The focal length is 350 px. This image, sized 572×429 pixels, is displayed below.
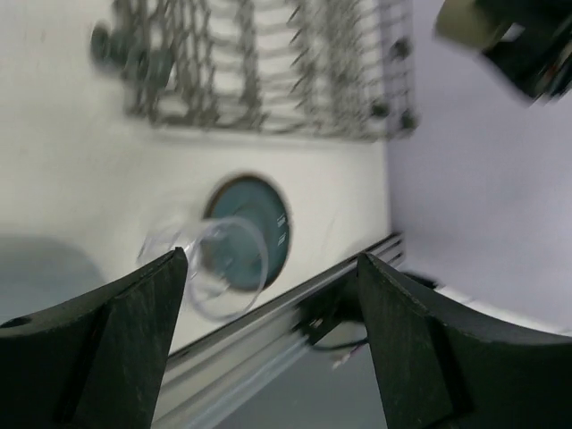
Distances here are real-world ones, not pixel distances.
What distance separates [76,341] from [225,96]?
0.353 meters

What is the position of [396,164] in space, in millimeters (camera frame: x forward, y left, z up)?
(767, -245, 114)

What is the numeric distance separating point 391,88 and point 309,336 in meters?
0.508

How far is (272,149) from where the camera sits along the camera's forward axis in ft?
1.485

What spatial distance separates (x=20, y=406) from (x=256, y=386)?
414 millimetres

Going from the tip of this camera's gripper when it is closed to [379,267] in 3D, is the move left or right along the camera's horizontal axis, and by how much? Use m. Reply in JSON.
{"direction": "right", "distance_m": 0.039}

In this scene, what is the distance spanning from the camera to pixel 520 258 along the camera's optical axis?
655 millimetres

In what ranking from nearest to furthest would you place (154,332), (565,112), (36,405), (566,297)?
1. (36,405)
2. (154,332)
3. (565,112)
4. (566,297)

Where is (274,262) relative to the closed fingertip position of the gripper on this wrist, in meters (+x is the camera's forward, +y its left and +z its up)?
(0.301, 0.007, -0.041)

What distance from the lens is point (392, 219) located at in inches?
31.39

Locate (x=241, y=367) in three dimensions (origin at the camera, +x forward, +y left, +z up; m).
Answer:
(0.415, 0.051, -0.180)

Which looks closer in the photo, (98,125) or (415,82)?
(98,125)

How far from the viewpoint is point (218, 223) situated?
1.257ft

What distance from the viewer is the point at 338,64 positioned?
0.568 m

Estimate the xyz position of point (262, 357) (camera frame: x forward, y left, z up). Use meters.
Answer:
(0.444, 0.028, -0.178)

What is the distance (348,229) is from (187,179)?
0.342m

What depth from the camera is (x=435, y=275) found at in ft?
2.502

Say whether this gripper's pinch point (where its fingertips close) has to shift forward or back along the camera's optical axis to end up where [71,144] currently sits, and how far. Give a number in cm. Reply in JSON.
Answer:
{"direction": "forward", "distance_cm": 12.1}

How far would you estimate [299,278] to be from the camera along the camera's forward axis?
1.664 feet

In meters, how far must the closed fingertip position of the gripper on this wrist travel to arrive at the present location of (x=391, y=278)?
0.056

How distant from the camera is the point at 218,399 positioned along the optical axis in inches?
15.25

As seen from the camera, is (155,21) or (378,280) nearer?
(378,280)

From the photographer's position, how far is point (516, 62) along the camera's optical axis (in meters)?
0.333

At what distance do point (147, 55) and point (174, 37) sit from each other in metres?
0.039

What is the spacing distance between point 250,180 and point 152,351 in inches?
12.45

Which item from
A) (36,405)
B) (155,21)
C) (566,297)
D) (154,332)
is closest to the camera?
(36,405)

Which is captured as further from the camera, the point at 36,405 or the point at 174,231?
the point at 174,231
